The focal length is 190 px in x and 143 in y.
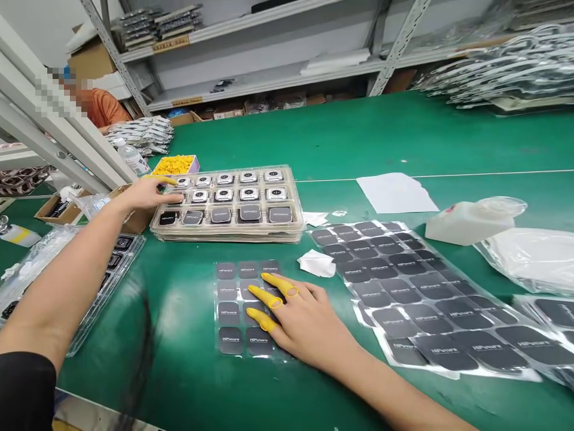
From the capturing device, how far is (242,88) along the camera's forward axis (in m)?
1.490

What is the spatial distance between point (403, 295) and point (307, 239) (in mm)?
167

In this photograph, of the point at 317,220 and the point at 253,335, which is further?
the point at 317,220

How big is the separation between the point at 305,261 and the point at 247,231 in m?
0.124

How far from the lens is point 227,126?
927mm

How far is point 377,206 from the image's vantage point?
0.520 m

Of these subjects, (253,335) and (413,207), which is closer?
(253,335)

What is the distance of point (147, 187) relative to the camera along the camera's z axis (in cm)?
29.5

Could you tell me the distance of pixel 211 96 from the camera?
4.843 feet

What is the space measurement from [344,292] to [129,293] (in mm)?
404

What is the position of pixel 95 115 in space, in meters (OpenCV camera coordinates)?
(-0.969, -0.730, 0.723)

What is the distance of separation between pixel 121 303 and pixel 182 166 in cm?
47.9

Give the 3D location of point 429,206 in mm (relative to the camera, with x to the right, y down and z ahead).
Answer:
(252, -21, 525)

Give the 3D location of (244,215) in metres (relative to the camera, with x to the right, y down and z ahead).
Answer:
(-0.078, 0.000, 0.371)

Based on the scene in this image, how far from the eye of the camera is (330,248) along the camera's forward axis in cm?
42.7

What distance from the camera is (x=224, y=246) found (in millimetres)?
395

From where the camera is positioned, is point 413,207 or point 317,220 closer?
point 317,220

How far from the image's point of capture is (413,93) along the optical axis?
0.965 meters

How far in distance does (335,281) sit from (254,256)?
5.54 inches

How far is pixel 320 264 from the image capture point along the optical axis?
0.387m

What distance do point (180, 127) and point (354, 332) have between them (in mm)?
1395
